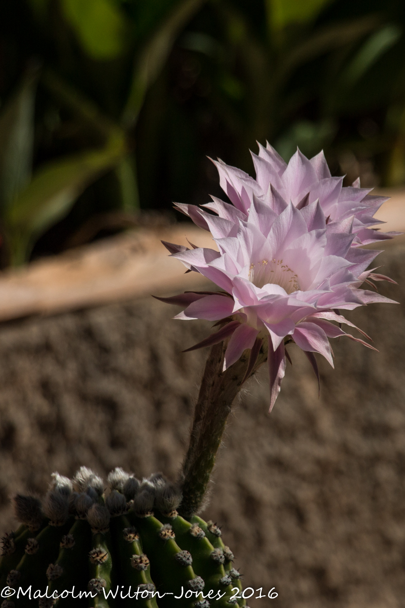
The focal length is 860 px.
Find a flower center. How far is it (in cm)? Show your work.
Position in the image: (273, 274)
Opposite edges: (249, 268), (298, 281)
Size in pixels = √((298 - 249)² + (281 - 268)²) = 51 px
Physical size ≈ 2.2 cm
Depth = focal length × physical size / size in pixels = 860 × 2.2 / 51 = 37.1 cm
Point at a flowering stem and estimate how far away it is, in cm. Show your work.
Position in the image: (212, 422)
Opposite edges: (183, 516), (225, 343)
Size in pixels = √((225 - 183)² + (516 - 343)²) = 178 px
Physical size ≈ 8.2 cm
Depth = focal length × physical size / size in pixels = 860 × 8.2 / 178 = 39.6 cm
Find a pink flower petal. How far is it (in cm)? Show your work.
Position in the image: (275, 370)
Opposite edges: (269, 413), (282, 342)
Size in pixels = √((282 - 269)² + (413 - 342)²) = 72 px
Physical size ≈ 2.9 cm
Depth = focal length × physical size / size in pixels = 860 × 2.9 / 72 = 34.6 cm
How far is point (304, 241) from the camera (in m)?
0.357
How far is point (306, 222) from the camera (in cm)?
36.4
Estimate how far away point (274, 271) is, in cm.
37.2
